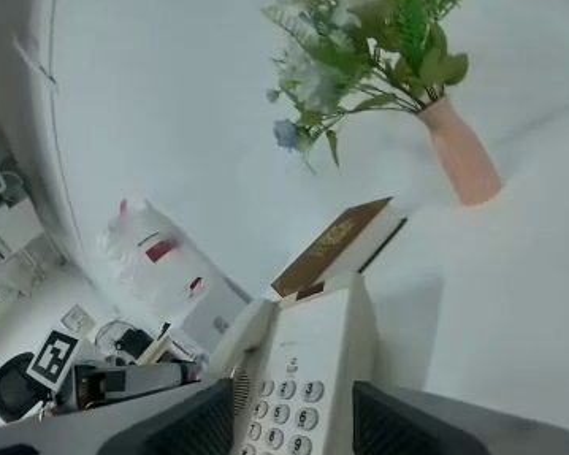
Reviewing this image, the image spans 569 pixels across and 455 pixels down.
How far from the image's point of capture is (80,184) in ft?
4.345

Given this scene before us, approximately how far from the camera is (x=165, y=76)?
1.878 feet

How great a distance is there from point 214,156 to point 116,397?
606 millimetres

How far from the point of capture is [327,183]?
53.4cm

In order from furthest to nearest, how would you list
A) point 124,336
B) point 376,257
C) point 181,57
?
point 124,336 > point 181,57 > point 376,257

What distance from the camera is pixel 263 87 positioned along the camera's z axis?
18.83 inches

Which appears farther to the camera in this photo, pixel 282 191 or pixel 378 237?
pixel 282 191

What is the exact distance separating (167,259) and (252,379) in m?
0.866

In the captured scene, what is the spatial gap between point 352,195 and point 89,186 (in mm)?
1537

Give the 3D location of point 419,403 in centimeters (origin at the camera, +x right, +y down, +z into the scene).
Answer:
(5.0, 6.2, 6.5)

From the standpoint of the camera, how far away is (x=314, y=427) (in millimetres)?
116

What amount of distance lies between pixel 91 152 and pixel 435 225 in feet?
4.673

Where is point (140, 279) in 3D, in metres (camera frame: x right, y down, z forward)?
(-0.586, 0.196, 0.867)

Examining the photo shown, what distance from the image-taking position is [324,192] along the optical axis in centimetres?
55.1

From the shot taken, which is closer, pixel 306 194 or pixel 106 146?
pixel 306 194

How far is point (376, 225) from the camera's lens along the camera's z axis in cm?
34.2

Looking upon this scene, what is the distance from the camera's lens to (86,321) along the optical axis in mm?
3809

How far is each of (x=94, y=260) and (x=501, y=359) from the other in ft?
11.113

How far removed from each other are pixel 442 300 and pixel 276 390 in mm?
166

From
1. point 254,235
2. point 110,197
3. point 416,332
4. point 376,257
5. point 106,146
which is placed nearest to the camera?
point 416,332

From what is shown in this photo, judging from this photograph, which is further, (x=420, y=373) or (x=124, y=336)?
(x=124, y=336)

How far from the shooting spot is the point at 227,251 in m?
0.889

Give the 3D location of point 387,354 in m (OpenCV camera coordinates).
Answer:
(0.091, 0.108, 0.179)
